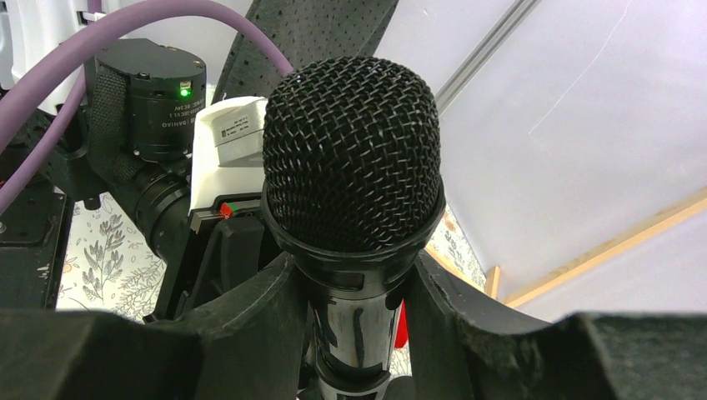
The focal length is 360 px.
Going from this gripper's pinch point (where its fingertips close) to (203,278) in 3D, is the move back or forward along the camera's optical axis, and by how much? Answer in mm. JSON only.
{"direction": "forward", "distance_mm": 26}

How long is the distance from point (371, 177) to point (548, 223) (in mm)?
707

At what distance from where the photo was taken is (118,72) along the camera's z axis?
0.183 meters

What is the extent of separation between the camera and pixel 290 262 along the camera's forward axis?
0.376 ft

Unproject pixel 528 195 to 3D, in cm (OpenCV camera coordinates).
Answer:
(34.4, -1.8, 72.2)

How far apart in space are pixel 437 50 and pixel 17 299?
80.4 centimetres

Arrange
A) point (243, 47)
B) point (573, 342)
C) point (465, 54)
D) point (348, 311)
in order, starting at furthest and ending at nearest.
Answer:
point (465, 54), point (243, 47), point (348, 311), point (573, 342)

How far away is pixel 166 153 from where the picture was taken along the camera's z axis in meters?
0.212

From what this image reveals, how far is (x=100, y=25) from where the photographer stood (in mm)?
113

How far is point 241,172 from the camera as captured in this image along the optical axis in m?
0.177

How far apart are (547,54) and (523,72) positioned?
2.08 inches

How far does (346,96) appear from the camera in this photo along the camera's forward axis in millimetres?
79

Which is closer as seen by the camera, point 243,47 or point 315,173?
point 315,173

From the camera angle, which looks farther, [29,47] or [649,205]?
[649,205]

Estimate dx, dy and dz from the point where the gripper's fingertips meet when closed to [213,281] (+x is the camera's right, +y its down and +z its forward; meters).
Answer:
(-0.070, 0.019, 0.027)

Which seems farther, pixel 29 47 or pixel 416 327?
pixel 29 47

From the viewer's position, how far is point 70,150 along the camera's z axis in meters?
0.228

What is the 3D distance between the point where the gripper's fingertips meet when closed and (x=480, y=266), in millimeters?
690

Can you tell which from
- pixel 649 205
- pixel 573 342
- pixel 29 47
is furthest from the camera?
pixel 649 205

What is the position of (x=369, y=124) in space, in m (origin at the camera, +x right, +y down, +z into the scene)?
(0.003, -0.017, 0.076)

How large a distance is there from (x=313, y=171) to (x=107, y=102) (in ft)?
0.569

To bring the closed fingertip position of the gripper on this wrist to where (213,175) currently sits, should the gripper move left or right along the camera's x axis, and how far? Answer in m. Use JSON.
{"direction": "left", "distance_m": 0.067}

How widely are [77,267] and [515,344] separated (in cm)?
45.5

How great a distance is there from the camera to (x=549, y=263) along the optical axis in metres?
0.677

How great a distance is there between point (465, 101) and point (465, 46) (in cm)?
12.4

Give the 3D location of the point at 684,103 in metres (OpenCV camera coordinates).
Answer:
(0.493, -0.151, 0.537)

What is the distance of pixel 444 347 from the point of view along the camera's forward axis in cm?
7.4
